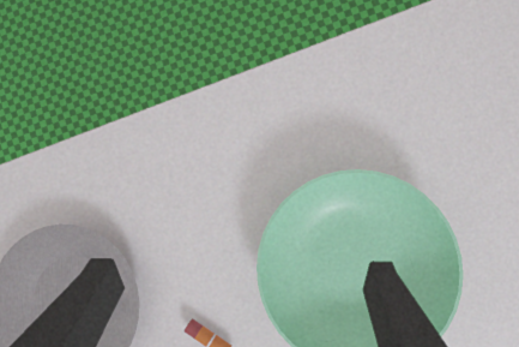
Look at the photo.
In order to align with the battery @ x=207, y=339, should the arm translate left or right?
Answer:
The battery @ x=207, y=339? left.
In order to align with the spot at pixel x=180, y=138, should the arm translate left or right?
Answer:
The spot at pixel x=180, y=138? left.
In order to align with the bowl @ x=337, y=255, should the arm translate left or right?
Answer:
The bowl @ x=337, y=255? right.
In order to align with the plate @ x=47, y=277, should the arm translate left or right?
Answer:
The plate @ x=47, y=277? left.
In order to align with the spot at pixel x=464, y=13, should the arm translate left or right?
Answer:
The spot at pixel x=464, y=13? right.
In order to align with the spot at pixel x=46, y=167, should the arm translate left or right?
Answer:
The spot at pixel x=46, y=167? left.
